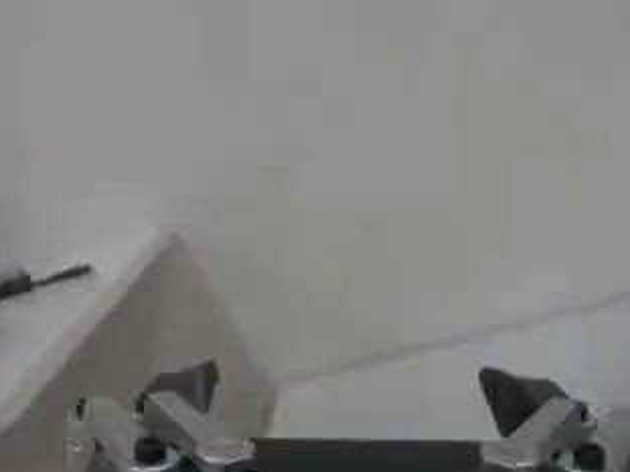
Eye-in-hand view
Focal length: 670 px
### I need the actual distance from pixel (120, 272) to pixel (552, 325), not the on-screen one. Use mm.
412 millimeters

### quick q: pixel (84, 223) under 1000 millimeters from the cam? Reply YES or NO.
YES

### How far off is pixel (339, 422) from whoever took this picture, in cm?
63 centimeters

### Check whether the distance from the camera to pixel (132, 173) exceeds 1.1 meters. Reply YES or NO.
NO

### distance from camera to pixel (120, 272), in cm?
56 centimeters

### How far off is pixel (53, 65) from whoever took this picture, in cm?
64 centimeters

